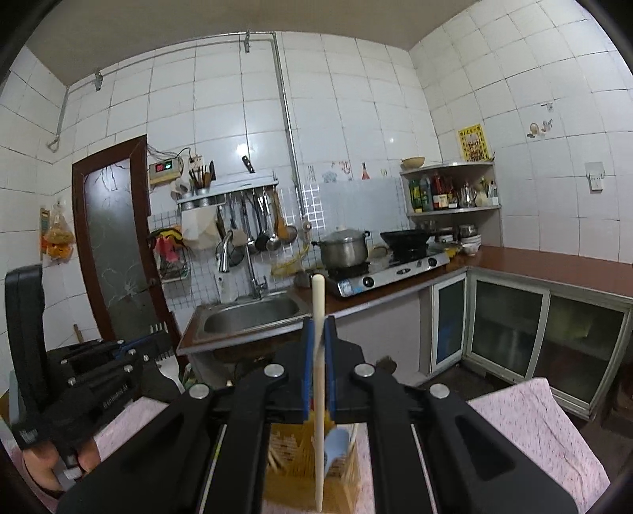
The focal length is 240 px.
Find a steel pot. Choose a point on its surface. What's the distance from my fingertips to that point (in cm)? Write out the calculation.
Where the fingertips would meet: pixel (319, 327), depth ≈ 12.9 cm
Steel pot: pixel (343, 248), depth ≈ 119.1 cm
Ahead = object depth − fingertip depth = 119.1 − 12.9 = 106.2 cm
Right of the fingertips ≈ 13.0 cm
Down from the fingertips ≈ -9.1 cm
Straight-line distance = √(ahead² + right² + down²) = √(106.2² + 13.0² + (-9.1)²) = 107.4 cm
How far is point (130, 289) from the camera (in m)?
1.227
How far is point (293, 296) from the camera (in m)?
1.281
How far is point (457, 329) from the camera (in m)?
1.293
